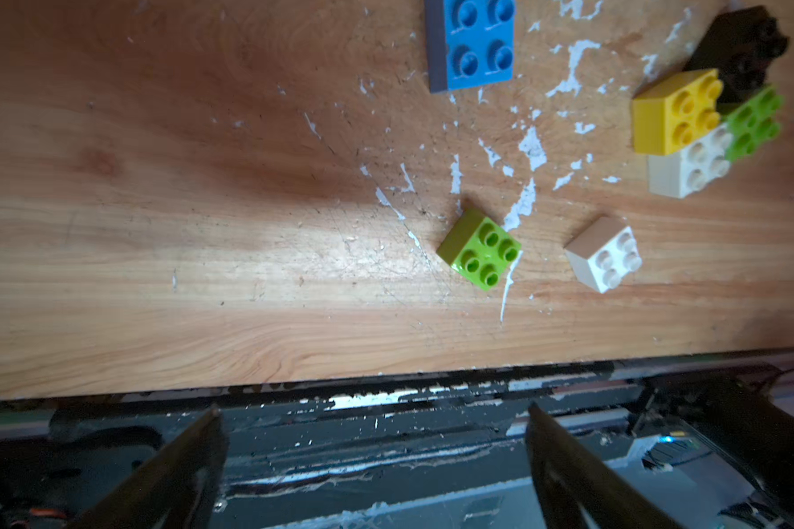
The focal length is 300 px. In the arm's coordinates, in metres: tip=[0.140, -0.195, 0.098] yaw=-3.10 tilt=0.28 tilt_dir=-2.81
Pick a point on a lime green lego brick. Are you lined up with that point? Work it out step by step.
Lime green lego brick: pixel (478, 249)
Spot straight below the gripper: (332, 290)
Offset right in the picture ~ 0.076 m
Offset up in the picture ~ 0.023 m
Picture right, in the arm's axes = (cos(yaw), sin(yaw)) = (cos(-3.10), sin(-3.10)) = (-0.999, -0.042)
Picture up, in the arm's axes = (-sin(yaw), cos(yaw)) = (0.042, -0.999)
Move = offset right * picture right + offset up * picture up = 0.076 * (-0.999, -0.042) + 0.023 * (0.042, -0.999) = (-0.075, -0.026) m
Target = tip + move = (0.140, -0.195) + (-0.075, -0.026) = (0.065, -0.221) m
Distance to move = sqrt((-0.075)**2 + (-0.026)**2) = 0.079 m
Lined up (within 0.02 m)? 0.079 >= 0.02, so no
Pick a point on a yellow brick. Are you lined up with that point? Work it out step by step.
Yellow brick: pixel (676, 114)
Spot straight below the gripper: (332, 290)
Offset right in the picture ~ 0.186 m
Offset up in the picture ~ 0.086 m
Picture right, in the arm's axes = (cos(yaw), sin(yaw)) = (cos(-3.10), sin(-3.10)) = (-0.999, -0.042)
Picture up, in the arm's axes = (-sin(yaw), cos(yaw)) = (0.042, -0.999)
Move = offset right * picture right + offset up * picture up = 0.186 * (-0.999, -0.042) + 0.086 * (0.042, -0.999) = (-0.182, -0.094) m
Target = tip + move = (0.140, -0.195) + (-0.182, -0.094) = (-0.042, -0.289) m
Distance to move = sqrt((-0.182)**2 + (-0.094)**2) = 0.205 m
Lined up (within 0.02 m)? 0.205 >= 0.02, so no
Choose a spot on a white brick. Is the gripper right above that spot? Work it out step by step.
White brick: pixel (602, 253)
Spot straight below the gripper: (332, 290)
Offset right in the picture ~ 0.165 m
Offset up in the picture ~ 0.012 m
Picture right, in the arm's axes = (cos(yaw), sin(yaw)) = (cos(-3.10), sin(-3.10)) = (-0.999, -0.042)
Picture up, in the arm's axes = (-sin(yaw), cos(yaw)) = (0.042, -0.999)
Move = offset right * picture right + offset up * picture up = 0.165 * (-0.999, -0.042) + 0.012 * (0.042, -0.999) = (-0.164, -0.019) m
Target = tip + move = (0.140, -0.195) + (-0.164, -0.019) = (-0.024, -0.214) m
Distance to move = sqrt((-0.164)**2 + (-0.019)**2) = 0.165 m
Lined up (within 0.02 m)? 0.165 >= 0.02, so no
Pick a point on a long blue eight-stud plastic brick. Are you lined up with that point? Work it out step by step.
Long blue eight-stud plastic brick: pixel (469, 22)
Spot straight below the gripper: (332, 290)
Offset right in the picture ~ 0.058 m
Offset up in the picture ~ 0.118 m
Picture right, in the arm's axes = (cos(yaw), sin(yaw)) = (cos(-3.10), sin(-3.10)) = (-0.999, -0.042)
Picture up, in the arm's axes = (-sin(yaw), cos(yaw)) = (0.042, -0.999)
Move = offset right * picture right + offset up * picture up = 0.058 * (-0.999, -0.042) + 0.118 * (0.042, -0.999) = (-0.053, -0.120) m
Target = tip + move = (0.140, -0.195) + (-0.053, -0.120) = (0.087, -0.315) m
Distance to move = sqrt((-0.053)**2 + (-0.120)**2) = 0.131 m
Lined up (within 0.02 m)? 0.131 >= 0.02, so no
